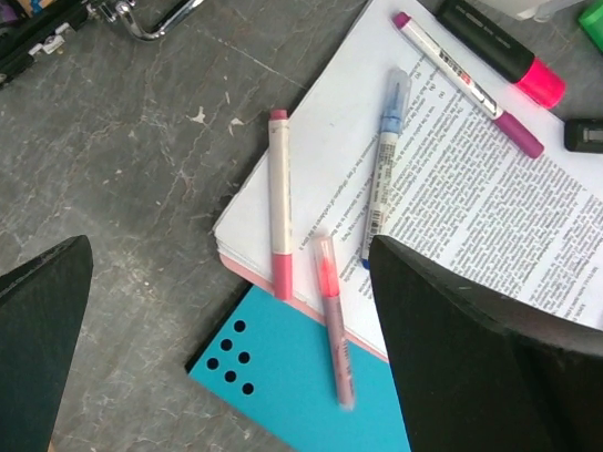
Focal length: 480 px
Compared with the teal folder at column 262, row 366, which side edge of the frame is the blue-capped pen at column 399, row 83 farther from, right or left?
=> left
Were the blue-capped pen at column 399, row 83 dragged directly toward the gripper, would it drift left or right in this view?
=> left
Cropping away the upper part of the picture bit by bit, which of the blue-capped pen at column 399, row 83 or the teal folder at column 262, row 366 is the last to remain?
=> the teal folder
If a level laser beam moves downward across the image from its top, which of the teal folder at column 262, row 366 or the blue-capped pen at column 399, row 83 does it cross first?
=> the blue-capped pen
